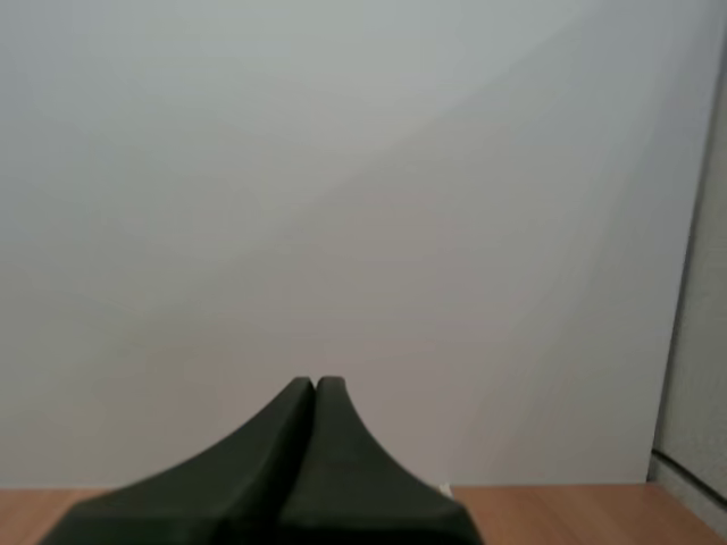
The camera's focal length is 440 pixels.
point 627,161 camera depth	0.466 meters
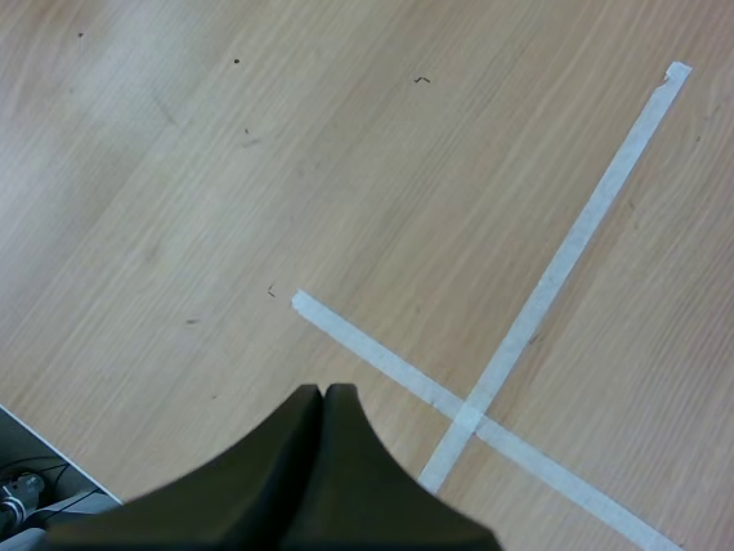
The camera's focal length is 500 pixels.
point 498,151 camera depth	0.292 meters
